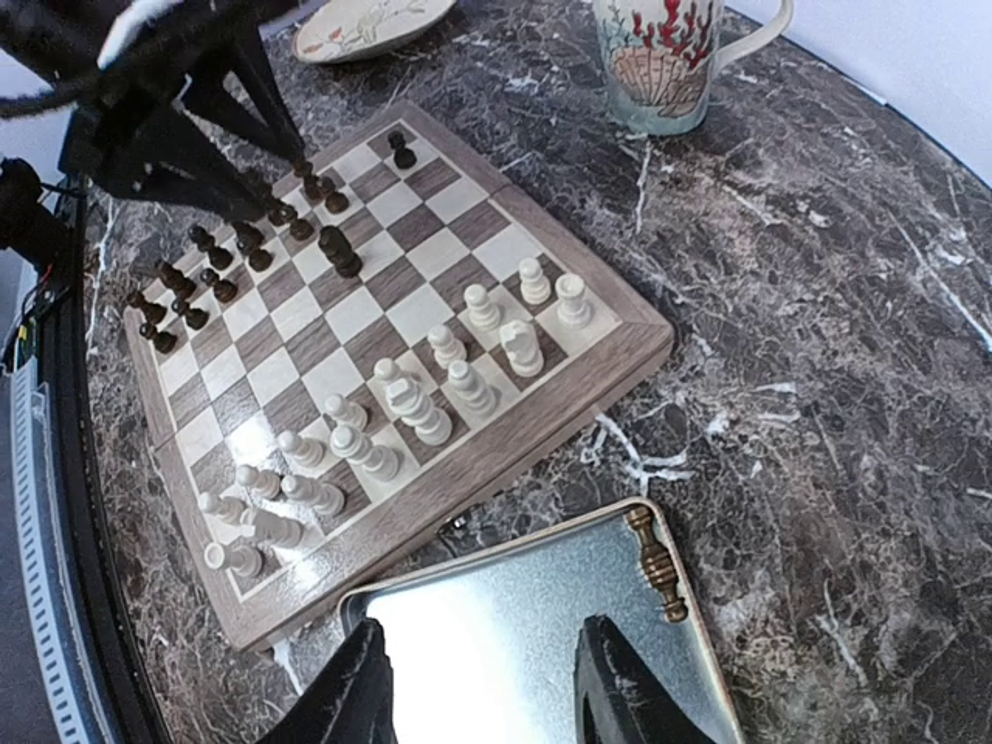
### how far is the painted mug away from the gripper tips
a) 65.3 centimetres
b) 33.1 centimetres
b

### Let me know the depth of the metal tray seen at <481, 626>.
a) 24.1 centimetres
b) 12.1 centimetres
a

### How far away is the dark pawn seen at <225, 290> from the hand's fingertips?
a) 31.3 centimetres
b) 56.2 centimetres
a

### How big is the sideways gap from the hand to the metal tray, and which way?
Left by 0.1 centimetres.

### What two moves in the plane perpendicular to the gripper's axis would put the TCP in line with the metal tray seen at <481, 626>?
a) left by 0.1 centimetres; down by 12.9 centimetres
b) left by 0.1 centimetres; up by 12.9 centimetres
a

